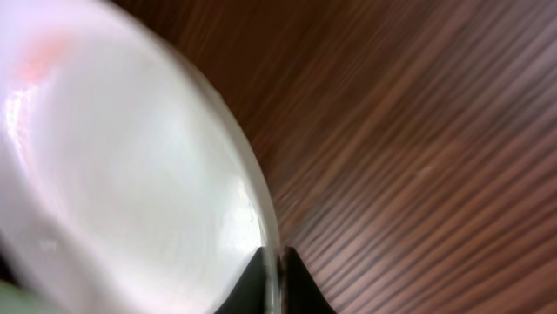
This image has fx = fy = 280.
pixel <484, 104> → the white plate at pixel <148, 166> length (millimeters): 152
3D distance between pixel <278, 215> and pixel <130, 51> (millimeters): 104
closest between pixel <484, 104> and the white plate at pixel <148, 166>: pixel <484, 104>
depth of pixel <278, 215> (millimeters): 141
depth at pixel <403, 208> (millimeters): 129
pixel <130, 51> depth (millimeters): 129
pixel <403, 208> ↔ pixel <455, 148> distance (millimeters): 34
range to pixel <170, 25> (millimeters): 118
